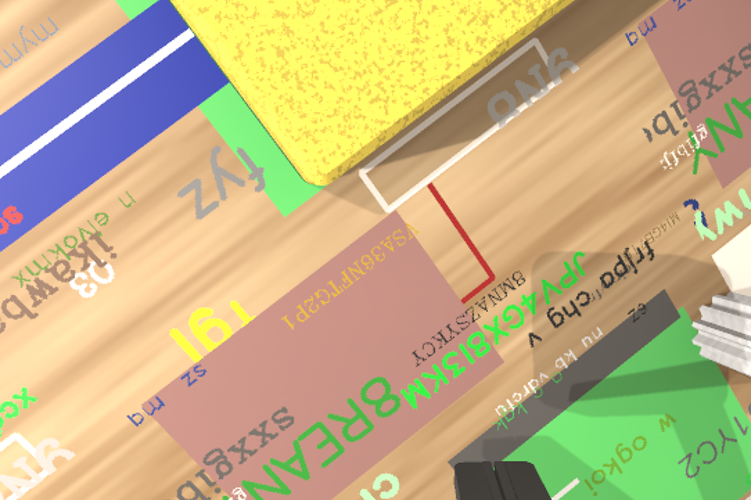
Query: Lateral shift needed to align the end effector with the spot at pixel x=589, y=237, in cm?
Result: 3.1 cm right
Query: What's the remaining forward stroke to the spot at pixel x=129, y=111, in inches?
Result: Around 0.7 in
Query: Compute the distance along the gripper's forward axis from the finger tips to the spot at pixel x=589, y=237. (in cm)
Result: Around 3.7 cm
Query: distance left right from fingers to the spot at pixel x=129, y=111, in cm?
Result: 8.0 cm left
